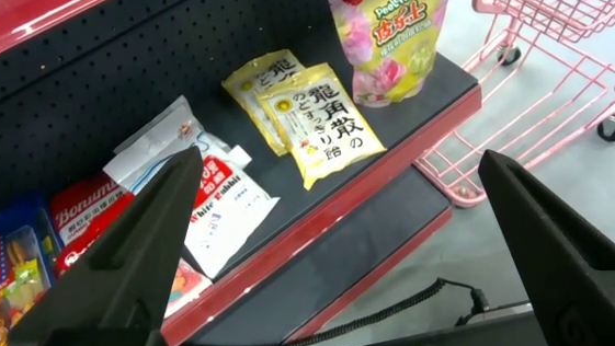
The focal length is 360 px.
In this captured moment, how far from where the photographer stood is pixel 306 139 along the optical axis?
522 millimetres

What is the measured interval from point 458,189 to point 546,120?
0.381 m

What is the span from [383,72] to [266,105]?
18.1 centimetres

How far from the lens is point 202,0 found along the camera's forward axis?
0.519 metres

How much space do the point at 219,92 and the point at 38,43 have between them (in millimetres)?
248

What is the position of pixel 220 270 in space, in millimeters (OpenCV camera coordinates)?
(-113, 129, 472)

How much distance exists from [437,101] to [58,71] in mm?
535

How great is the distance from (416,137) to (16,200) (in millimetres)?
602

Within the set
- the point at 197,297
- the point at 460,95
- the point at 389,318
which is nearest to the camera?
the point at 197,297

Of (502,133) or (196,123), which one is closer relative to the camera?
(196,123)

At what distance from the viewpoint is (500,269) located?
897 millimetres

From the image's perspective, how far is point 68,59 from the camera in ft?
1.544

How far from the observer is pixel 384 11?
0.461 m

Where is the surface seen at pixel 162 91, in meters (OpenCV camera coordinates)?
(-0.225, -0.127, 0.568)

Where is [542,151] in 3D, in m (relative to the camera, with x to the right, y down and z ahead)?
(0.649, -0.059, 0.979)

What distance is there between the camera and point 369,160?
525 mm

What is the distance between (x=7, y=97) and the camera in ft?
1.522

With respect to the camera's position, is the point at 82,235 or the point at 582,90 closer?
the point at 82,235

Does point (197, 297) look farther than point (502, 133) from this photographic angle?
No

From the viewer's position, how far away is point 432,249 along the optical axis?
0.938 meters

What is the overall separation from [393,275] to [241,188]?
1.887 ft

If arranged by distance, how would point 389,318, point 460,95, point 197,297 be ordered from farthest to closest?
1. point 389,318
2. point 460,95
3. point 197,297

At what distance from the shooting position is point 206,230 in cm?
47.8
